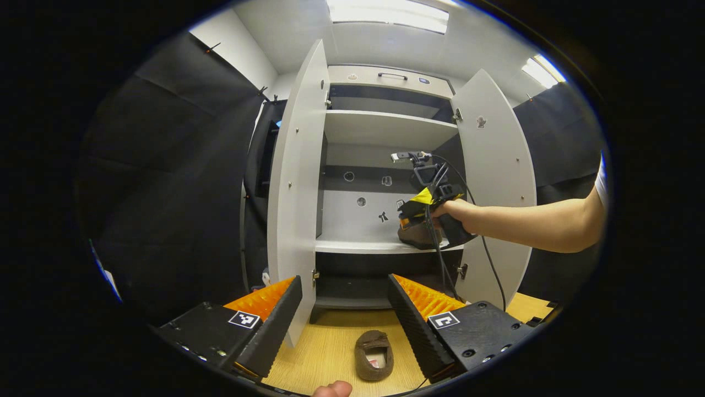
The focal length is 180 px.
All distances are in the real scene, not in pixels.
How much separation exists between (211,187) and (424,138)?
1.027 meters

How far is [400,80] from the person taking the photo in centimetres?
53.5

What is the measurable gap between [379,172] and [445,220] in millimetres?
423

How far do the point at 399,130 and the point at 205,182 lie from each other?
3.022ft

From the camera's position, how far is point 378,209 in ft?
2.247

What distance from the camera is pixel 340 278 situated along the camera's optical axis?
59.8cm

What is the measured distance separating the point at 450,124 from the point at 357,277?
0.724m

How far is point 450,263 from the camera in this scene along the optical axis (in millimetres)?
508

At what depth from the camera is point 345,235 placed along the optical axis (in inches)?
26.91

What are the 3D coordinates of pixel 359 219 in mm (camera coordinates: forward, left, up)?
(684, -31, -79)

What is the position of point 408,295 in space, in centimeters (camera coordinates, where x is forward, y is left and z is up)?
(10.6, -4.1, -7.7)

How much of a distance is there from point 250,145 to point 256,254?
2.730ft

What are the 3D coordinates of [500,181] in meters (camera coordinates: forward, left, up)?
(0.309, -0.358, 0.057)

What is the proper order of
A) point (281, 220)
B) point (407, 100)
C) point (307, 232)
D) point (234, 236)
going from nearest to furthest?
1. point (281, 220)
2. point (307, 232)
3. point (407, 100)
4. point (234, 236)

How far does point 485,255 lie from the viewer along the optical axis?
342 millimetres

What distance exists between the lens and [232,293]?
735mm

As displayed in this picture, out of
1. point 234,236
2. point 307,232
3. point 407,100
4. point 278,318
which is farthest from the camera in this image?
point 234,236

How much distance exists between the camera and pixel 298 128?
25.5 centimetres

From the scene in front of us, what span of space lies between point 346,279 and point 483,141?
2.248 ft

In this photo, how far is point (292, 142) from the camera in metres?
0.233

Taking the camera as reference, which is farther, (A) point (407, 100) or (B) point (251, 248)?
(B) point (251, 248)

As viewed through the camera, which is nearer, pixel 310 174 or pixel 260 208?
pixel 310 174
